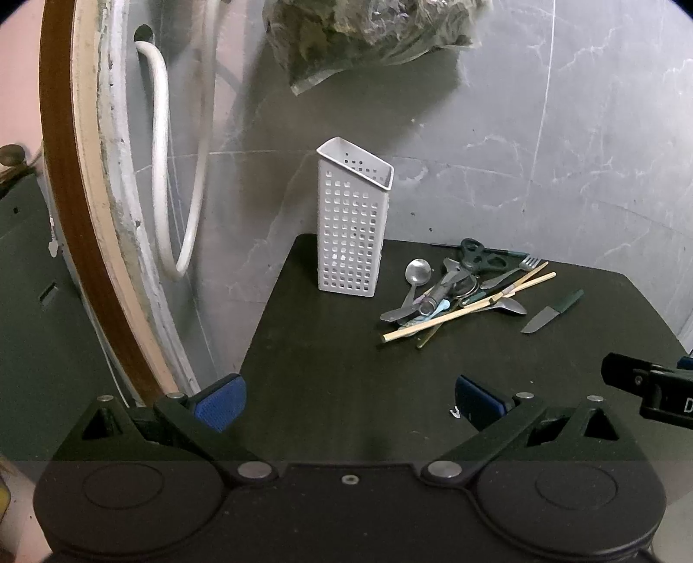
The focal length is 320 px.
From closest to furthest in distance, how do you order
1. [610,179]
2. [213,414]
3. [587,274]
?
[213,414]
[610,179]
[587,274]

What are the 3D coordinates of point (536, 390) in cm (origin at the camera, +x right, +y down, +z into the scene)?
(18.9, 9.6, 28.1)

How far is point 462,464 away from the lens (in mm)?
59

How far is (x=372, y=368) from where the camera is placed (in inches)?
11.88

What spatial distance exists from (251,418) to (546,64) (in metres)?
0.59

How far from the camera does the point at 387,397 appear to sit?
0.902 ft

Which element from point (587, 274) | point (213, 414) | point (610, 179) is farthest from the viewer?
point (587, 274)

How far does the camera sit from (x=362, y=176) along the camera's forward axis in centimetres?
30.0

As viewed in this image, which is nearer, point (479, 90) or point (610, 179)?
point (479, 90)

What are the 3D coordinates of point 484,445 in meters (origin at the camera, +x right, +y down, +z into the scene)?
(0.032, 0.036, 0.067)

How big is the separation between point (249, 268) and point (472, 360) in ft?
1.38

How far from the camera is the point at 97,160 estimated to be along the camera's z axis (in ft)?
1.04

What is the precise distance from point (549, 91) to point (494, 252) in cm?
29.3

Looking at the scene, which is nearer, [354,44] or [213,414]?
[213,414]

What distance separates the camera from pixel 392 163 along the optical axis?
0.45m

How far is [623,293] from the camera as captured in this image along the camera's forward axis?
0.45m

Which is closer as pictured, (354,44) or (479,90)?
(354,44)

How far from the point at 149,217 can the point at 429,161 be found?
450 millimetres

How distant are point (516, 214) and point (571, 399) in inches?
12.72

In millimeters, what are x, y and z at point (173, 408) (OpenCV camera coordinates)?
(-54, 34, 84)

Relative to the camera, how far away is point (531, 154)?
1.365 ft

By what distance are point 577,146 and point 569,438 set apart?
0.54 metres

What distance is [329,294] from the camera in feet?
1.28
